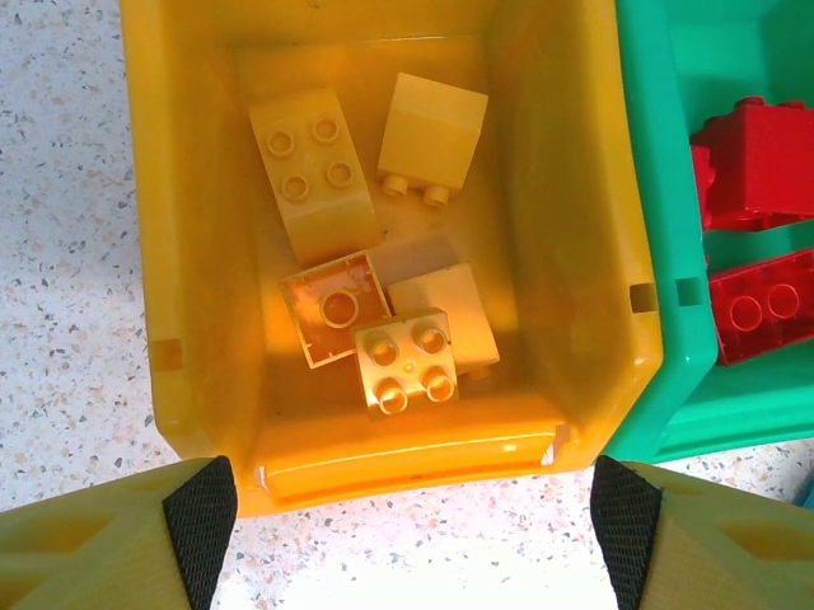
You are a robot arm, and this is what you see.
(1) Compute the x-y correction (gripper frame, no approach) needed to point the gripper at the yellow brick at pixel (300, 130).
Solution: left 1.6 inches and up 1.9 inches
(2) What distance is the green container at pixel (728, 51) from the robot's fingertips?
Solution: 8.9 inches
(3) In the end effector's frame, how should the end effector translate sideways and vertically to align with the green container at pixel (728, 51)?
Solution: right 5.2 inches and up 2.9 inches
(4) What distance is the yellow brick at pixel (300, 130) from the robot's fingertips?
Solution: 5.1 inches
